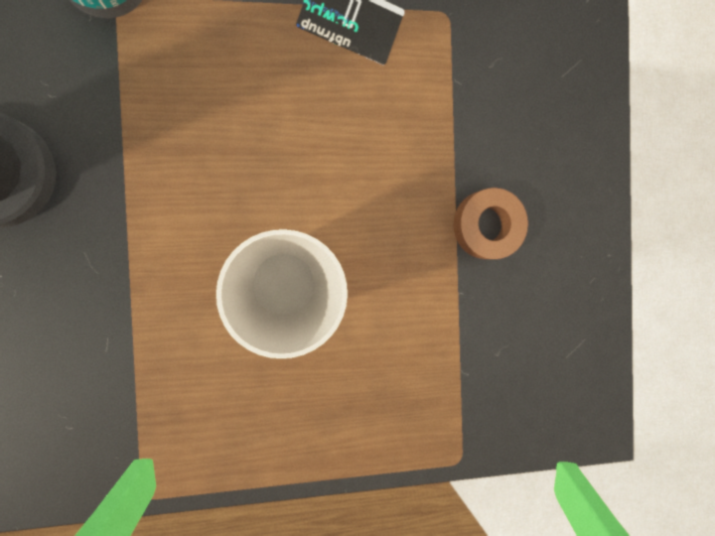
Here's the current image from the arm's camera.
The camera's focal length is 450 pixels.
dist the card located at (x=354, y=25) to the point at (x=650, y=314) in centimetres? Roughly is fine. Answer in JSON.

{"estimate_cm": 119}

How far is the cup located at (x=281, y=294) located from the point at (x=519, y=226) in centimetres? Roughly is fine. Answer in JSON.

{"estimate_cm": 22}

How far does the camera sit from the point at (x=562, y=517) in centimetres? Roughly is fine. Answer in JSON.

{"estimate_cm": 119}

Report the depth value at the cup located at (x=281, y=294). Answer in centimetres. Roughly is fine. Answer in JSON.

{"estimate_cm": 40}

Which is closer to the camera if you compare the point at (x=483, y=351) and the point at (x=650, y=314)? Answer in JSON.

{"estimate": "point at (x=483, y=351)"}

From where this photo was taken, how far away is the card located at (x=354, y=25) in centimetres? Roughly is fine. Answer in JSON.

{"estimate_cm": 40}

